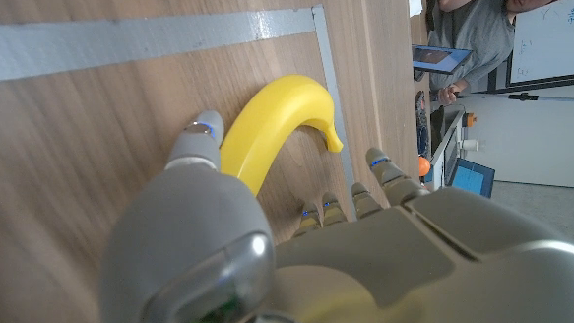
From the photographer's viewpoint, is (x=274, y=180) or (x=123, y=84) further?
(x=274, y=180)

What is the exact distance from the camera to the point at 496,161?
6.261ft

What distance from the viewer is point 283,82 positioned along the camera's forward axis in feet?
0.515

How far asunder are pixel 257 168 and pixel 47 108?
9.9 centimetres

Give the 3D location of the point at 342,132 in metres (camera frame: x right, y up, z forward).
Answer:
(0.066, 0.031, 0.263)

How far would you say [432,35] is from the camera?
1180mm

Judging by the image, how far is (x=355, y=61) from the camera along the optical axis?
10.85 inches

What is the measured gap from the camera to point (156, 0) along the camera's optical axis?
0.400ft

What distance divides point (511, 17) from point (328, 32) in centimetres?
152.1

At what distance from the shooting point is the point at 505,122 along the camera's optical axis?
1764 millimetres

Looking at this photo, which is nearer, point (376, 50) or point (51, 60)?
point (51, 60)

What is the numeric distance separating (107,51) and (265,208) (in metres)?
0.136

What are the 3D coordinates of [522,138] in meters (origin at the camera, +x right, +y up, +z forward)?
(1.831, 0.162, 1.743)

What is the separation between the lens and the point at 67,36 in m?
0.098

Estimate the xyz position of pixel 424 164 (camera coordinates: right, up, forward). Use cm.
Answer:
(55.1, -1.4, 88.4)

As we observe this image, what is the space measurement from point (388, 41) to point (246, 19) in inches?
10.39

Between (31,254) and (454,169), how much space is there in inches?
79.17

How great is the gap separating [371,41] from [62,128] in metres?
0.326

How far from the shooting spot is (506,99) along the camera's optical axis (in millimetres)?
1698

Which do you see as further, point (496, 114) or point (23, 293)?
point (496, 114)

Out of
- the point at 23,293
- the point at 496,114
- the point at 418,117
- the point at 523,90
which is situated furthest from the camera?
the point at 496,114

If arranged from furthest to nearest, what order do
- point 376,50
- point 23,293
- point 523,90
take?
1. point 523,90
2. point 376,50
3. point 23,293

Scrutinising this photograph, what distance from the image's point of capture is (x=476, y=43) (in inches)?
45.33
